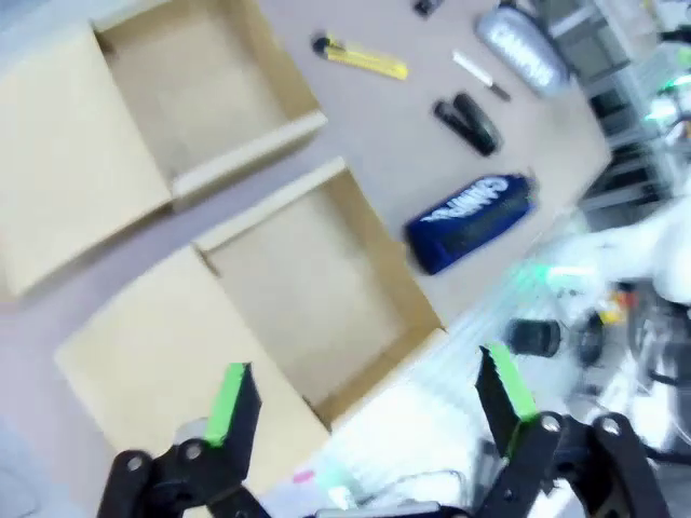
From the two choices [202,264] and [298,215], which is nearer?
[202,264]

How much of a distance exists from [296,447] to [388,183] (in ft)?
1.16

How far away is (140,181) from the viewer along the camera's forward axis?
0.33m

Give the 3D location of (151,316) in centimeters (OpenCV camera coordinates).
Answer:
(-18.0, 4.8, 33.3)

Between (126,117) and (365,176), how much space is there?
309 mm

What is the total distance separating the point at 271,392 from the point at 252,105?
0.34 metres

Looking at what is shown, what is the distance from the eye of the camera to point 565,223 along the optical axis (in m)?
0.89

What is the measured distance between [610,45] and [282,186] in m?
2.17

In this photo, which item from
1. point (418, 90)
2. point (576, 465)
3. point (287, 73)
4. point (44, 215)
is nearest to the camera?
point (576, 465)

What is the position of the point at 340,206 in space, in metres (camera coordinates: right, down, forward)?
(-0.006, -0.073, 0.491)

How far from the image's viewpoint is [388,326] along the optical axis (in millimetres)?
515

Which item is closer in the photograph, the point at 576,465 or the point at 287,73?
the point at 576,465

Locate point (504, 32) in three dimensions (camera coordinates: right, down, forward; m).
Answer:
(0.303, -0.441, 0.611)

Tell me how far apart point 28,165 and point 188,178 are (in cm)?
16.2

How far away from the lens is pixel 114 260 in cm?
38.5

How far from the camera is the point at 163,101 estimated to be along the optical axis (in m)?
0.41

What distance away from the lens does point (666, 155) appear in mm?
1339

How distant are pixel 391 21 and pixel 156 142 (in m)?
0.42

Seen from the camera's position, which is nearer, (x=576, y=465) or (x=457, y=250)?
(x=576, y=465)

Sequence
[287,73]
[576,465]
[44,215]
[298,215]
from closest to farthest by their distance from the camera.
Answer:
1. [576,465]
2. [44,215]
3. [287,73]
4. [298,215]

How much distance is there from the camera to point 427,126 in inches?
22.08

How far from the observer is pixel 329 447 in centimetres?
61.4

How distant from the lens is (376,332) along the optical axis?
0.51 m
